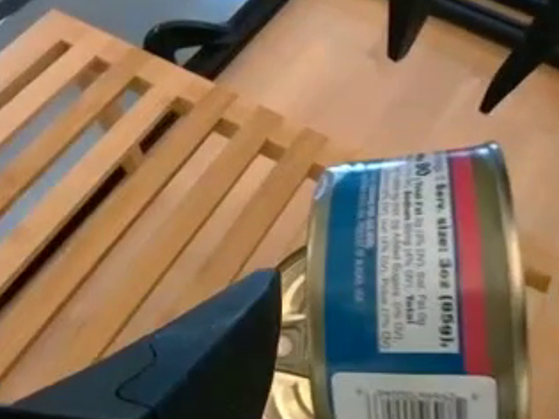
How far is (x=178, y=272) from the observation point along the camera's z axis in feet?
0.838

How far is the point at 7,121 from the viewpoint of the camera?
28.5 cm

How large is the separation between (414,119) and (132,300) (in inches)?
12.53

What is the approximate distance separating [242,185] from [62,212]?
0.080m

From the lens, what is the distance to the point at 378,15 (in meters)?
0.549

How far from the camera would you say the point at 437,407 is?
11.5cm

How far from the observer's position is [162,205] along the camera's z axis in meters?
0.278

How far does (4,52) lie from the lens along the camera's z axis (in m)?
0.311

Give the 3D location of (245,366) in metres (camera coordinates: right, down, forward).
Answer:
(-0.005, 0.025, 0.092)

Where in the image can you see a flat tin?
[309, 405]

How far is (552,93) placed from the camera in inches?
19.40

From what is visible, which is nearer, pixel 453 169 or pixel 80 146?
pixel 453 169

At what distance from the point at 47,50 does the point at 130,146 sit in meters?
0.078

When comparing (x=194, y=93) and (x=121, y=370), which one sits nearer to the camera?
(x=121, y=370)

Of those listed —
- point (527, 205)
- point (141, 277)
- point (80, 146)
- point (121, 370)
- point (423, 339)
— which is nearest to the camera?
point (121, 370)

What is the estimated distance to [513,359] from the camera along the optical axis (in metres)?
0.109

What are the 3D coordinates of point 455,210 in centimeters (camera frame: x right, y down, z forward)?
(3.8, 0.0, 11.9)

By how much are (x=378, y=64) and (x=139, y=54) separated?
10.66 inches
